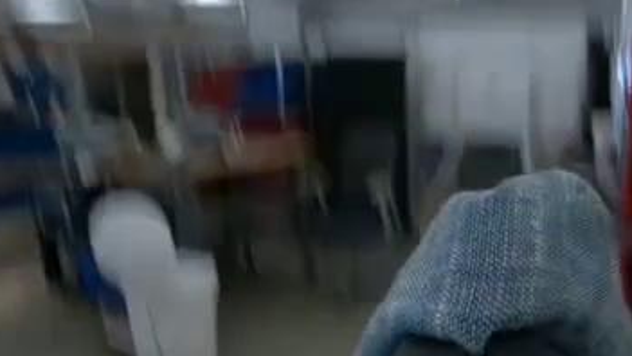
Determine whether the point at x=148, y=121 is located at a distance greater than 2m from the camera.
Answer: yes
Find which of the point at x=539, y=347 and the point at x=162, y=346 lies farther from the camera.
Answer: The point at x=162, y=346 is the more distant one.
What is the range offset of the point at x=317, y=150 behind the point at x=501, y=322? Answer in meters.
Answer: Looks like 3.71m.
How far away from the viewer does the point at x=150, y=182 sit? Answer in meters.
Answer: About 3.73m from the camera.
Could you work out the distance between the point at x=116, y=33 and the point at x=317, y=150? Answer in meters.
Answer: It comes to 1.31m.
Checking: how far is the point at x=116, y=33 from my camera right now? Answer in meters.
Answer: The camera is 3.64m from the point at x=116, y=33.
